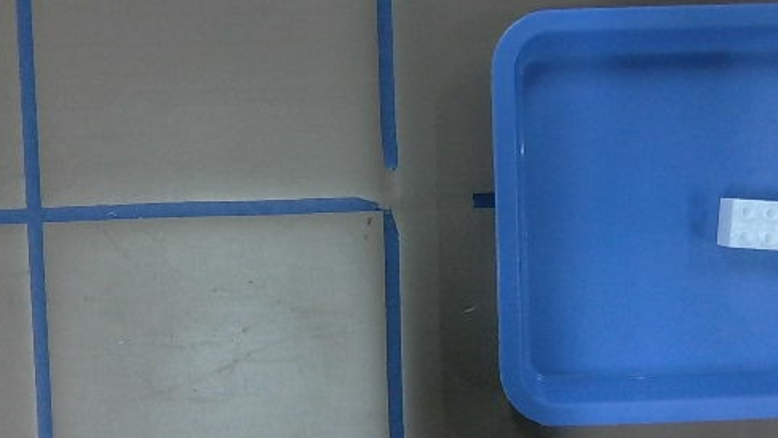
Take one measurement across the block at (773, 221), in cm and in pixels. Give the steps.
Actual size ≈ 3.1 cm
Opposite edges: (772, 250), (775, 202)
Size in the image = √((775 - 772)² + (250 - 202)²) = 48 px
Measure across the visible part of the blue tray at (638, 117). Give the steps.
Actual size ≈ 26.4 cm
Opposite edges: (693, 6), (703, 420)
Size in the image = √((703 - 693)² + (420 - 6)²) = 414 px
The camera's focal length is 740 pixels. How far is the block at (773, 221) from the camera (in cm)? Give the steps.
Distance from the camera = focal length · actual size / size in the image = 740 · 3.1 / 48 = 47.8 cm
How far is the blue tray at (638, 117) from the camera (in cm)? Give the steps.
Distance from the camera = focal length · actual size / size in the image = 740 · 26.4 / 414 = 47.2 cm
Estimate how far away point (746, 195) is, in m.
0.502
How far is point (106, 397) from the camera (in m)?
0.508
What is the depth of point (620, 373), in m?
0.507
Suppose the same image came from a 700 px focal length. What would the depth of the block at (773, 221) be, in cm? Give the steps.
Distance from the camera = focal length · actual size / size in the image = 700 · 3.1 / 48 = 45.2 cm
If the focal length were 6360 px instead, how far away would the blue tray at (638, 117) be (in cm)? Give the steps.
Distance from the camera = focal length · actual size / size in the image = 6360 · 26.4 / 414 = 405.6 cm
